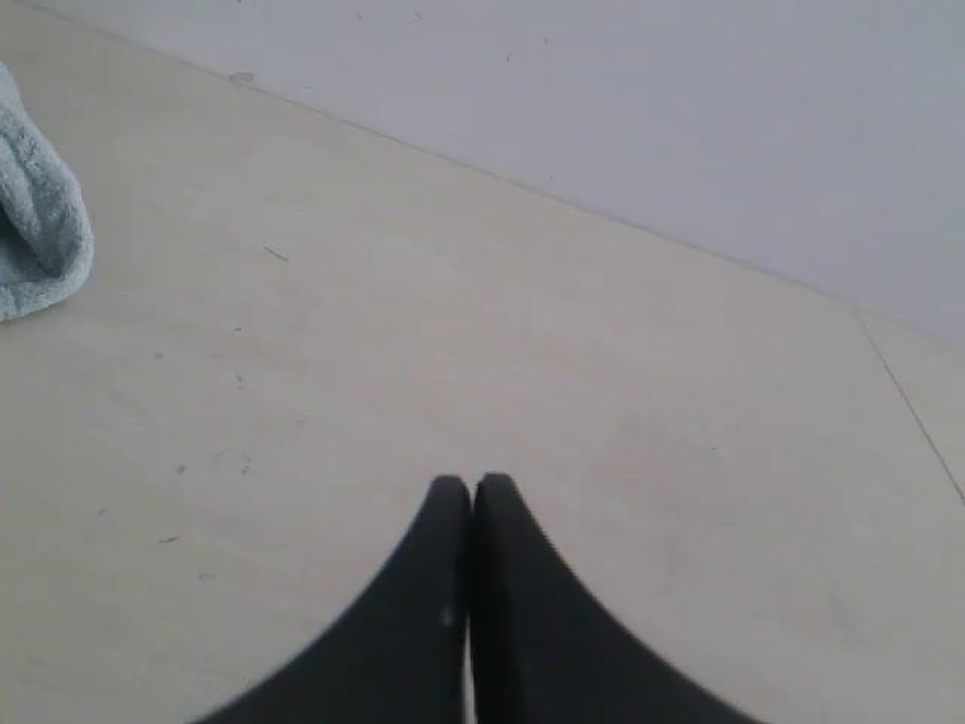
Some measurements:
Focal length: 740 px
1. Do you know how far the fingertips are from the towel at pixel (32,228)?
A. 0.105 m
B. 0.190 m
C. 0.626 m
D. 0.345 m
D
